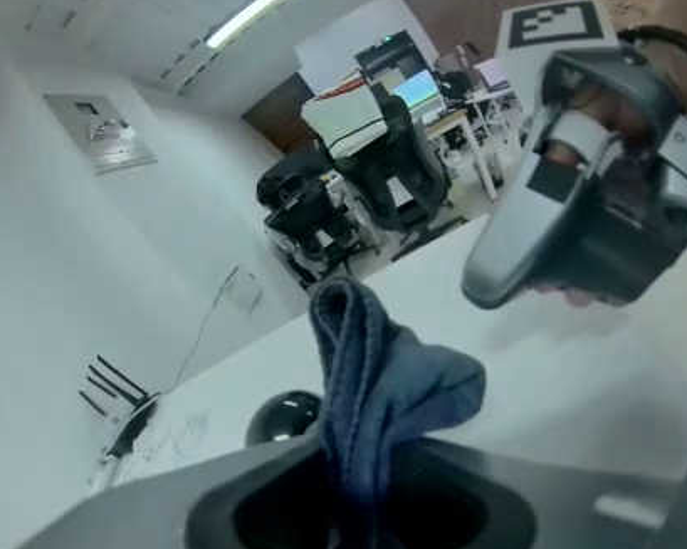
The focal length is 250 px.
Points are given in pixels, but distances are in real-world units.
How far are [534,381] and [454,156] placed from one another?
3086 mm

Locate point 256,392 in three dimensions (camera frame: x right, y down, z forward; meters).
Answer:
(-0.140, 0.185, 0.362)

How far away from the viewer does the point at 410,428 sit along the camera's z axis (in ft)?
0.287

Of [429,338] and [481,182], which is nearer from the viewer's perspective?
[429,338]

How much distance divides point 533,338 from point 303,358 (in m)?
0.297

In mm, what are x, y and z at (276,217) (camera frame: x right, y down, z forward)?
(-457, -398, 1713)

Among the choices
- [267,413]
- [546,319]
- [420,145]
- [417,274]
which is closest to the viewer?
[267,413]

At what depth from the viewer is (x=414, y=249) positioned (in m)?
1.780

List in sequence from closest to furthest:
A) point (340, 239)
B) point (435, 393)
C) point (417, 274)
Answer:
point (435, 393) → point (417, 274) → point (340, 239)

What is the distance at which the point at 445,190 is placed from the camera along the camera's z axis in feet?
4.557

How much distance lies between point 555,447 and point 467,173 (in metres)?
2.825

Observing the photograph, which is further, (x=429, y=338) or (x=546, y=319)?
(x=429, y=338)

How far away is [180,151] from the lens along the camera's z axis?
59.38 inches

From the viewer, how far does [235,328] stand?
3.833 ft

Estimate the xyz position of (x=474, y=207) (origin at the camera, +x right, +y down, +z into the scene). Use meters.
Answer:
(1.040, -0.559, 1.902)

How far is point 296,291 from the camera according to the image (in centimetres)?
196.3

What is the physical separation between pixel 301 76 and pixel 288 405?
5.189 meters

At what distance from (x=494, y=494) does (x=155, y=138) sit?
198.4 centimetres

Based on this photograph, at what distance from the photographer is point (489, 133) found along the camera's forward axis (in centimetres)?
221.2

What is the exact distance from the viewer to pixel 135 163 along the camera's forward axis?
1.065 m

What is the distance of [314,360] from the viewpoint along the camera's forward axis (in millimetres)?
344

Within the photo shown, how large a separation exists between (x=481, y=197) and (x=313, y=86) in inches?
148.91

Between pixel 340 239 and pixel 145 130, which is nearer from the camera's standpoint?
pixel 145 130
